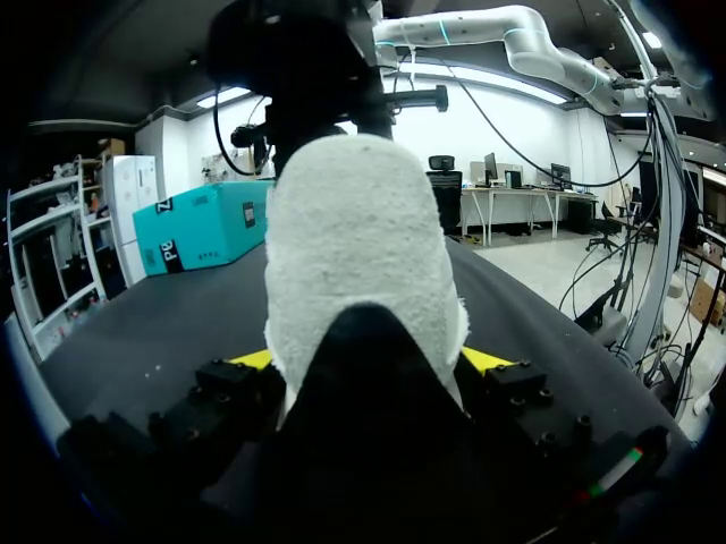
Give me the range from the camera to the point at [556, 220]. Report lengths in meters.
2.72 m.
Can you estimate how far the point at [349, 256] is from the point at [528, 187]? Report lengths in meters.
3.72 m.
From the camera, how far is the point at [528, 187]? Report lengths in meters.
2.75 m.
